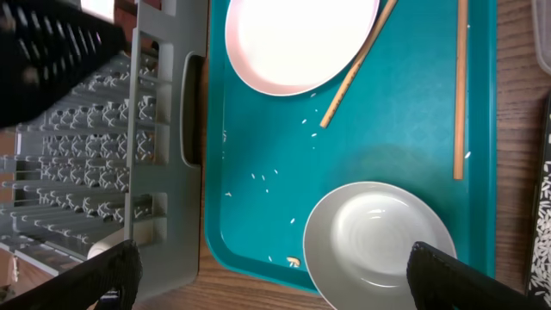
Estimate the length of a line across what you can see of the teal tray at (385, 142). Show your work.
True size ~ 30.2 cm
Edge pixels: (207, 145), (495, 145)
Size in the image = 495 - 207 = 288 px
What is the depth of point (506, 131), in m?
0.222
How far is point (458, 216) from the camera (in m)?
0.234
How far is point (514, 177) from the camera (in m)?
0.219
